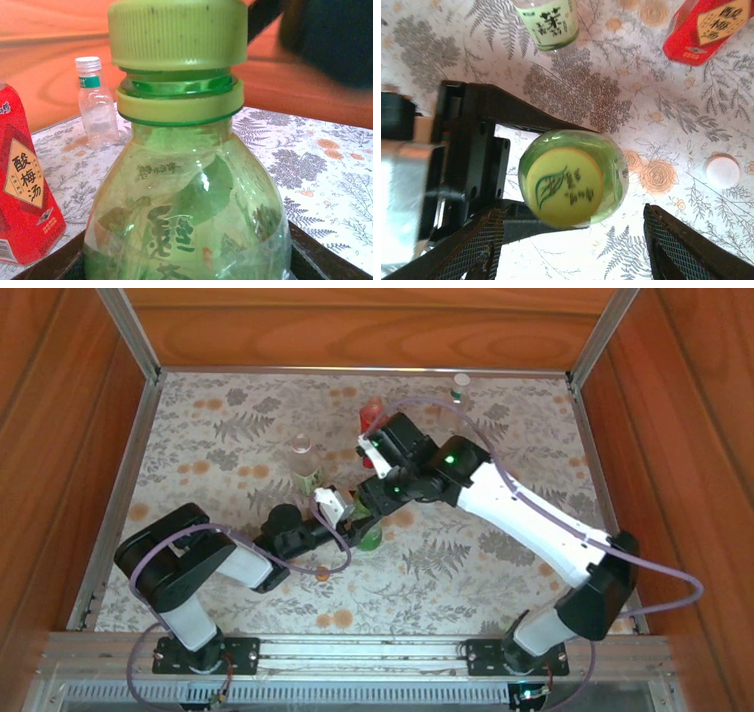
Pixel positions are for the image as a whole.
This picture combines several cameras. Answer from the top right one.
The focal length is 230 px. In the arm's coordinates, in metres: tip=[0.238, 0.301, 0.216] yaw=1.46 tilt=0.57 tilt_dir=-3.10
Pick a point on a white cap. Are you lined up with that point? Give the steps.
White cap: at (721, 170)
Going straight down, the gripper lands at: (587, 180)
Error right in the picture ≈ 0.165 m
Error up in the picture ≈ 0.012 m
Picture right, in the arm's axes = (cos(yaw), sin(yaw)) = (cos(1.46), sin(1.46)) = (0.111, 0.994)
Picture up, in the arm's axes = (-sin(yaw), cos(yaw)) = (-0.994, 0.111)
Move = error right × picture right + error up × picture up = 0.165 × (0.111, 0.994) + 0.012 × (-0.994, 0.111) = (0.006, 0.165) m
Goal = tip + move = (0.238, 0.301) + (0.006, 0.165) = (0.244, 0.466) m
Length of the move = √(0.006² + 0.165²) = 0.165 m
Lined up (within 0.02 m)? 0.165 ≥ 0.02, so no
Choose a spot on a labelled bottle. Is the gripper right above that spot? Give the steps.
Labelled bottle: at (547, 21)
Going straight down, the gripper lands at: (587, 180)
Error right in the picture ≈ -0.033 m
Error up in the picture ≈ 0.163 m
Picture right, in the arm's axes = (cos(yaw), sin(yaw)) = (cos(1.46), sin(1.46)) = (0.111, 0.994)
Picture up, in the arm's axes = (-sin(yaw), cos(yaw)) = (-0.994, 0.111)
Move = error right × picture right + error up × picture up = -0.033 × (0.111, 0.994) + 0.163 × (-0.994, 0.111) = (-0.166, -0.015) m
Goal = tip + move = (0.238, 0.301) + (-0.166, -0.015) = (0.072, 0.286) m
Length of the move = √((-0.166)² + (-0.015)²) = 0.167 m
Lined up (within 0.02 m)? 0.167 ≥ 0.02, so no
